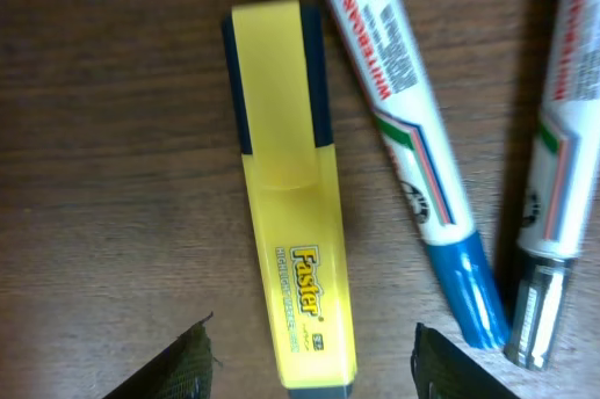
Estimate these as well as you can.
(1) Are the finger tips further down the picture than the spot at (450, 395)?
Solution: No
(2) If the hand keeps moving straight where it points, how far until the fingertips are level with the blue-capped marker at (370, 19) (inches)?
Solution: 1.0in
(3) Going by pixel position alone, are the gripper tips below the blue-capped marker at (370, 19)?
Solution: Yes
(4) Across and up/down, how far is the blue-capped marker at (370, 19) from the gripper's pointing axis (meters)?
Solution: Right 0.013m; up 0.075m
